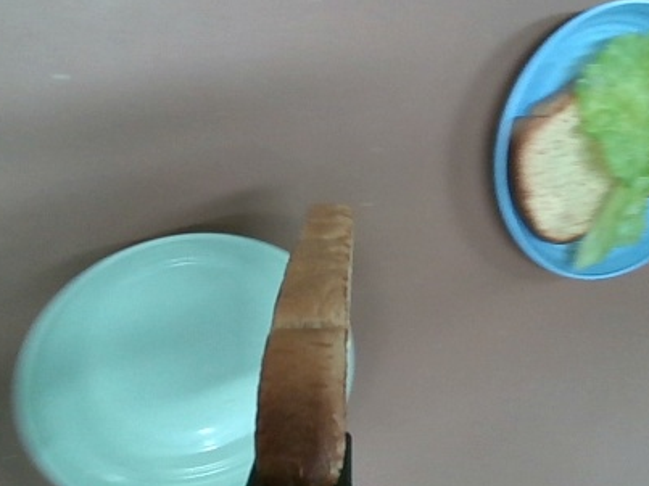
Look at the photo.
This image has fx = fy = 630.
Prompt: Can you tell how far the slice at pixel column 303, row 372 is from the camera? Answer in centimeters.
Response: About 13.3 cm

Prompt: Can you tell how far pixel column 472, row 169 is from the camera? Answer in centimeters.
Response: About 43.1 cm

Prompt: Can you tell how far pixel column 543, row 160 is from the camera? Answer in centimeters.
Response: About 42.0 cm

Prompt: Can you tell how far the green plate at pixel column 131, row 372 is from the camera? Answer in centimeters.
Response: About 39.6 cm

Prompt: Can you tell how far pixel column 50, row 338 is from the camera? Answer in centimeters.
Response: About 36.4 cm

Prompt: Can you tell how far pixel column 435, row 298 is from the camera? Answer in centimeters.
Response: About 45.5 cm

